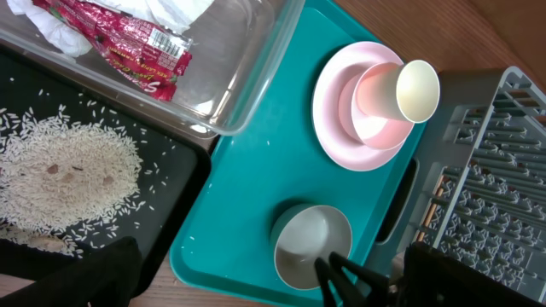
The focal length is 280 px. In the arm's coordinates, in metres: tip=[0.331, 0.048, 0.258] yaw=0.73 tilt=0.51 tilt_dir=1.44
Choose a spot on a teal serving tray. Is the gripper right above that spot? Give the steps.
Teal serving tray: at (275, 171)
Going straight down, the gripper lands at: (187, 155)
Offset right in the picture ~ 0.116 m
Offset up in the picture ~ -0.028 m
Picture right, in the arm's axes = (cos(yaw), sin(yaw)) = (cos(0.73), sin(0.73)) = (0.745, 0.667)
Picture up, in the arm's axes = (-sin(yaw), cos(yaw)) = (-0.667, 0.745)
Move = offset right * picture right + offset up * picture up = 0.116 * (0.745, 0.667) + (-0.028) * (-0.667, 0.745) = (0.105, 0.057) m
Target = tip + move = (0.331, 0.048) + (0.105, 0.057) = (0.436, 0.105) m
Distance to move = sqrt(0.105**2 + 0.057**2) = 0.119 m
Lined up (within 0.02 m)? 0.119 >= 0.02, so no
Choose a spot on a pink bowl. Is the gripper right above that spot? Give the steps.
Pink bowl: at (376, 131)
Going straight down, the gripper lands at: (187, 155)
Offset right in the picture ~ 0.266 m
Offset up in the picture ~ 0.028 m
Picture right, in the arm's axes = (cos(yaw), sin(yaw)) = (cos(0.73), sin(0.73)) = (0.745, 0.667)
Picture up, in the arm's axes = (-sin(yaw), cos(yaw)) = (-0.667, 0.745)
Move = offset right * picture right + offset up * picture up = 0.266 * (0.745, 0.667) + 0.028 * (-0.667, 0.745) = (0.179, 0.198) m
Target = tip + move = (0.331, 0.048) + (0.179, 0.198) = (0.510, 0.246) m
Distance to move = sqrt(0.179**2 + 0.198**2) = 0.267 m
Lined up (within 0.02 m)? 0.267 >= 0.02, so no
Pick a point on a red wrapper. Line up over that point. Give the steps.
Red wrapper: at (142, 50)
Going straight down, the gripper lands at: (187, 155)
Offset right in the picture ~ -0.043 m
Offset up in the picture ~ 0.107 m
Picture right, in the arm's axes = (cos(yaw), sin(yaw)) = (cos(0.73), sin(0.73)) = (0.745, 0.667)
Picture up, in the arm's axes = (-sin(yaw), cos(yaw)) = (-0.667, 0.745)
Move = offset right * picture right + offset up * picture up = -0.043 * (0.745, 0.667) + 0.107 * (-0.667, 0.745) = (-0.103, 0.051) m
Target = tip + move = (0.331, 0.048) + (-0.103, 0.051) = (0.228, 0.099) m
Distance to move = sqrt((-0.103)**2 + 0.051**2) = 0.115 m
Lined up before the move (within 0.02 m)? 0.115 >= 0.02, so no
